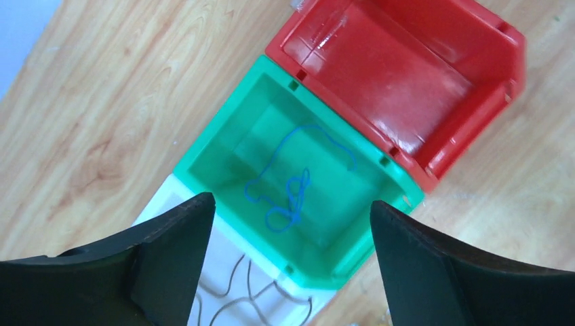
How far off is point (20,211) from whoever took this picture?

Approx. 35.2 cm

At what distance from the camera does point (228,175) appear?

Approx. 29.2 cm

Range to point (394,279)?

Approx. 11.1 cm

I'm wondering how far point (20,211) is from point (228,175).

Approx. 27.8 cm

